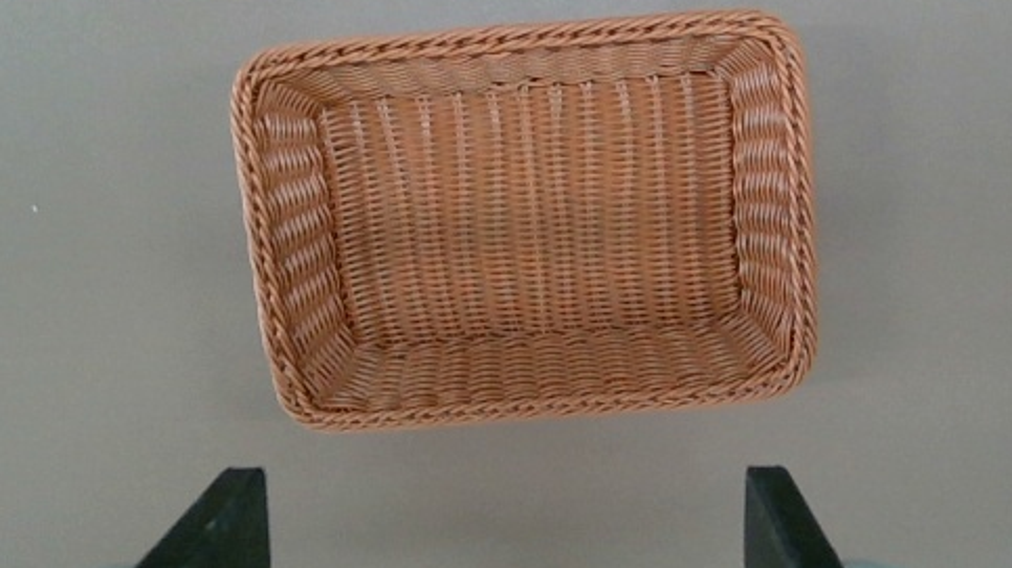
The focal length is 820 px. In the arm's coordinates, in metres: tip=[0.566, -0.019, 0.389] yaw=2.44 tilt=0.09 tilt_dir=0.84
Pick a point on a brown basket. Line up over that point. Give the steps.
Brown basket: pixel (550, 216)
Spot straight below the gripper: (545, 168)
Gap right in the picture ≈ 0.002 m
Gap up in the picture ≈ -0.034 m
Picture right, in the arm's axes = (cos(yaw), sin(yaw)) = (cos(2.44), sin(2.44)) = (-0.764, 0.645)
Picture up, in the arm's axes = (-sin(yaw), cos(yaw)) = (-0.645, -0.764)
Move = gap right × picture right + gap up × picture up = 0.002 × (-0.764, 0.645) + (-0.034) × (-0.645, -0.764) = (0.020, 0.027) m
Goal = tip + move = (0.566, -0.019) + (0.020, 0.027) = (0.586, 0.008) m
Distance to move = √(0.020² + 0.027²) = 0.034 m
Lined up to begin with (within 0.02 m)? 0.034 ≥ 0.02, so no
